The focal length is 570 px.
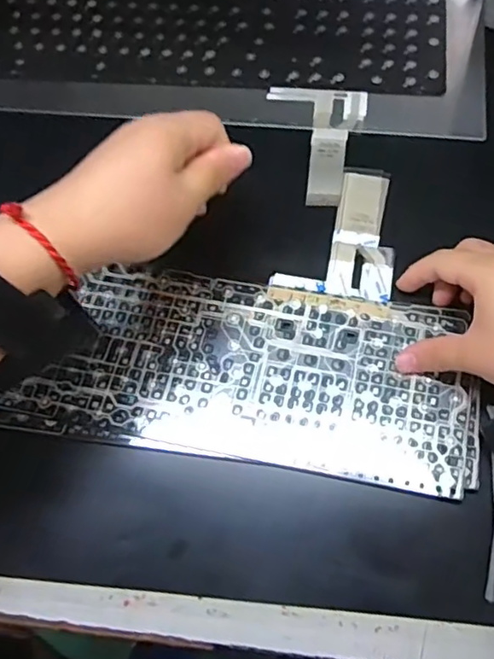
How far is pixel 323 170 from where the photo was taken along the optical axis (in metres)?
0.447

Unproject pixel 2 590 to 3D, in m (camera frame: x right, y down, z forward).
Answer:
(-0.141, 0.156, 0.362)

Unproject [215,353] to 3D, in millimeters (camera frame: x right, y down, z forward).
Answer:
(-19, 17, 395)

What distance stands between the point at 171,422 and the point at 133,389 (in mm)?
35

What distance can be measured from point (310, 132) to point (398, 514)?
30.4cm

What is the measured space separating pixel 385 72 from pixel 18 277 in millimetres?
349

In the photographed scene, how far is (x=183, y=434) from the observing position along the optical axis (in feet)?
1.228

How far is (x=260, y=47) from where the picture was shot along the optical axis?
0.506 meters

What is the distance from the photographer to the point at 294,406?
1.219 ft

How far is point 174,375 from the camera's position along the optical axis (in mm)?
393

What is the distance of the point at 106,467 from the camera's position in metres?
0.376

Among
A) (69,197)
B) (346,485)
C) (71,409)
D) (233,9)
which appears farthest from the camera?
(233,9)

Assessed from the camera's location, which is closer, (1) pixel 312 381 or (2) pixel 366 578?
(2) pixel 366 578

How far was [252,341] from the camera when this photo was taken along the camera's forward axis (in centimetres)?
39.4

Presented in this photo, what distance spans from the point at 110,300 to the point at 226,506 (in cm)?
16.8

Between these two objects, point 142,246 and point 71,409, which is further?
point 71,409

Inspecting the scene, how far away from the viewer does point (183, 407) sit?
38.2 centimetres

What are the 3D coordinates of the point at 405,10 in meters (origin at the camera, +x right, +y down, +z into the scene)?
(0.146, -0.289, 0.505)

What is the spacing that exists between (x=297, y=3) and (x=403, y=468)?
0.427m

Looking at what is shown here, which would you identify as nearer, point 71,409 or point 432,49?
point 71,409

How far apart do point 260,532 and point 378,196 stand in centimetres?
25.6

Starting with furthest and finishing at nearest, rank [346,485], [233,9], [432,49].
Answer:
1. [233,9]
2. [432,49]
3. [346,485]

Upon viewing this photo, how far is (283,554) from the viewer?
0.340 m
